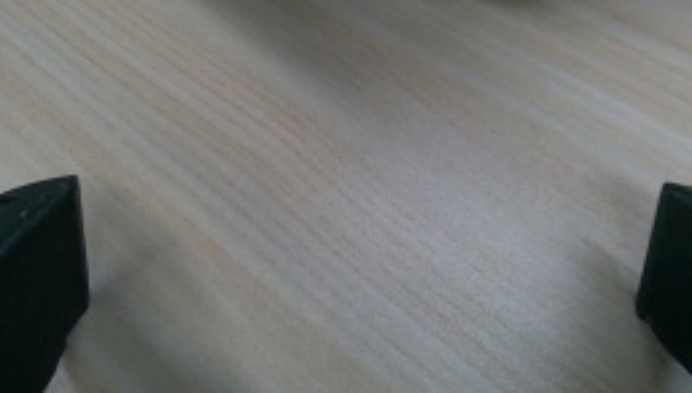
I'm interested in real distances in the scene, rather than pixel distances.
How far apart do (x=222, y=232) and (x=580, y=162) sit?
0.228ft

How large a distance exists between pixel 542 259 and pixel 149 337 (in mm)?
70

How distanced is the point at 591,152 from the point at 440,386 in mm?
54

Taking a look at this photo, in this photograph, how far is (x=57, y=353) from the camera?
0.075m

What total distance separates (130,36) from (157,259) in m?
0.050

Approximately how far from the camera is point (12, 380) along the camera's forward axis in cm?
6.5

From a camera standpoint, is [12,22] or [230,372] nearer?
[230,372]

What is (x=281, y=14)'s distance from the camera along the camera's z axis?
0.410ft

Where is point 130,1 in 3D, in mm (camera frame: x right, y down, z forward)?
(-48, -43, 124)

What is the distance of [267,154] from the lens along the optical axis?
0.112 metres

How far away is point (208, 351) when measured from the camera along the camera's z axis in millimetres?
98

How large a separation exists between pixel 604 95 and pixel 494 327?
5.5 cm

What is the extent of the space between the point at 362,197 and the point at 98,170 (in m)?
0.051

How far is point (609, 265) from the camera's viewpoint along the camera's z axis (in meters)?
0.109

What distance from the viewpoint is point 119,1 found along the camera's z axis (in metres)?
0.124

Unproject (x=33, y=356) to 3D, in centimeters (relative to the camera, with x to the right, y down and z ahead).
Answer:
(-3.7, 1.9, 6.9)

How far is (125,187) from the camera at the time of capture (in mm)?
108

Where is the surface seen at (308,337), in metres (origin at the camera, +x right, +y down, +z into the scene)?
(-0.007, 0.024, 0.100)

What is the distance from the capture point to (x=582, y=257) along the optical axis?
10.9cm

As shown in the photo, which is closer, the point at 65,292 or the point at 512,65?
the point at 65,292

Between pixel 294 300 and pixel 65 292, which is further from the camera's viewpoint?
pixel 294 300

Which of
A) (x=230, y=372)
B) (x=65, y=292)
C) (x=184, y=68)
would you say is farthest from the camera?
(x=184, y=68)

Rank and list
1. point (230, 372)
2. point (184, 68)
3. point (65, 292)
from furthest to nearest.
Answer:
point (184, 68) > point (230, 372) > point (65, 292)
